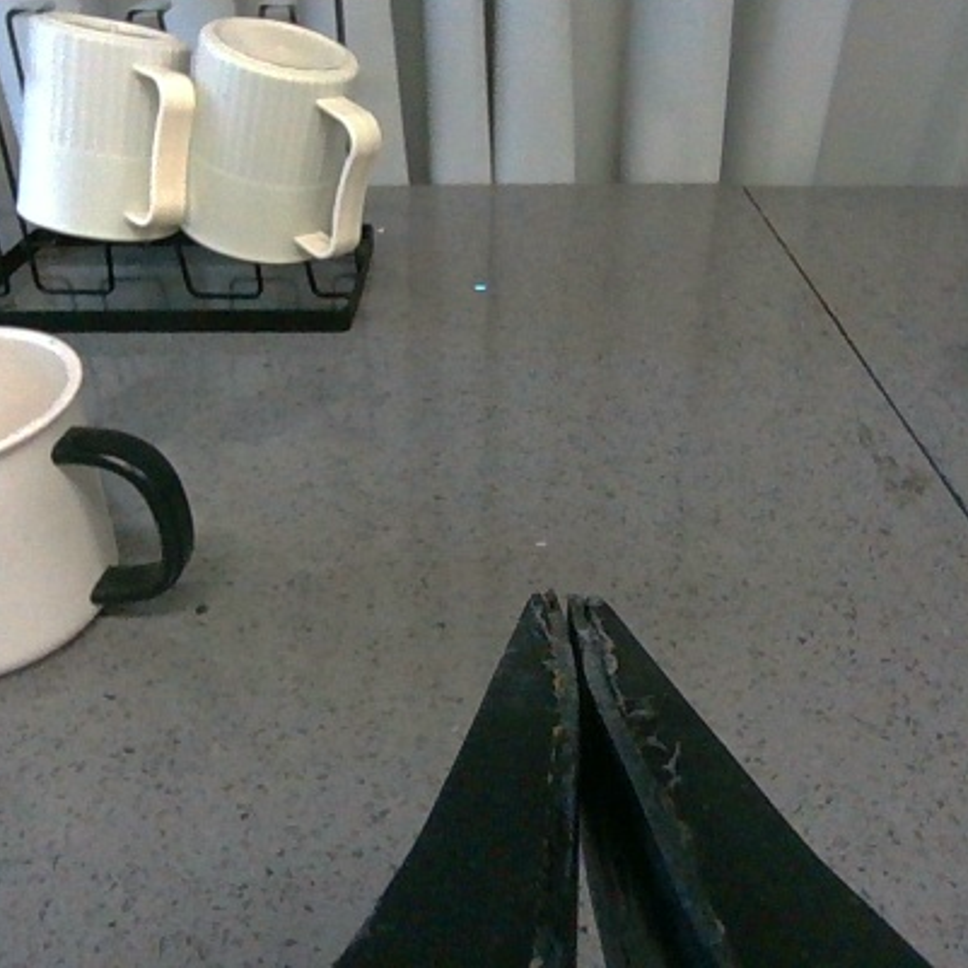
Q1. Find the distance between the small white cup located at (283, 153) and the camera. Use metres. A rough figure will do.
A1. Around 0.45 metres.

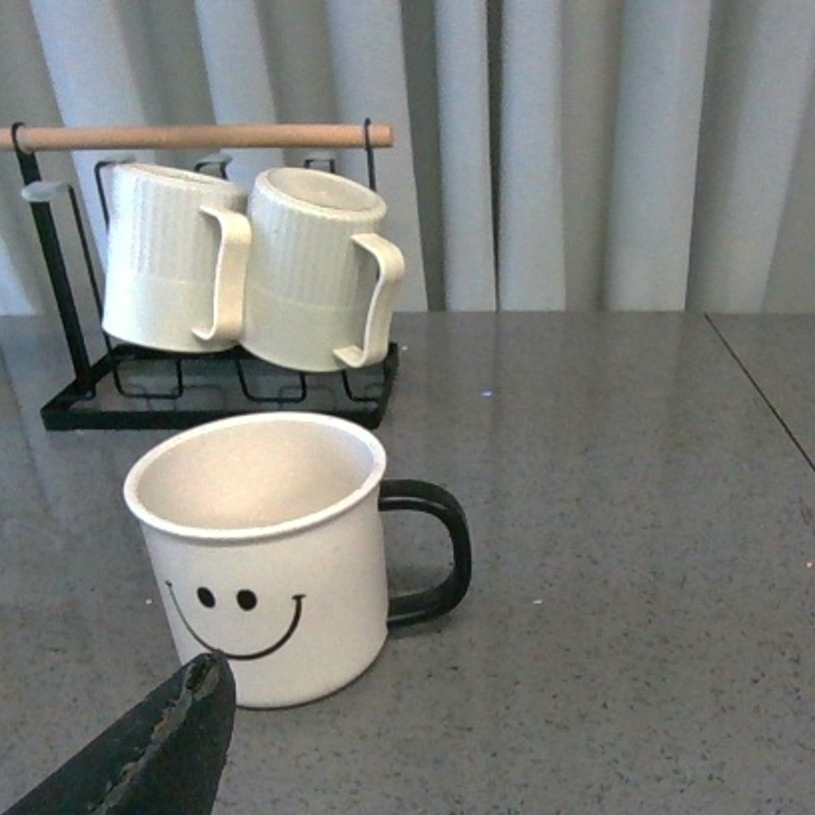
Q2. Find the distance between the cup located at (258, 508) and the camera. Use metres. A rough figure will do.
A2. Around 0.34 metres.

